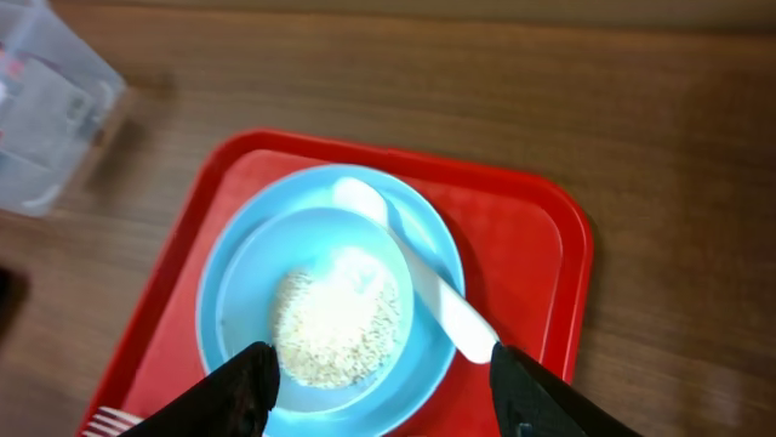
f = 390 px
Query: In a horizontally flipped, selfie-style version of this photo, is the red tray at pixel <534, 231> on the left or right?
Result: left
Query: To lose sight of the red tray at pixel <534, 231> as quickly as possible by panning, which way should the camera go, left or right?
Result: left
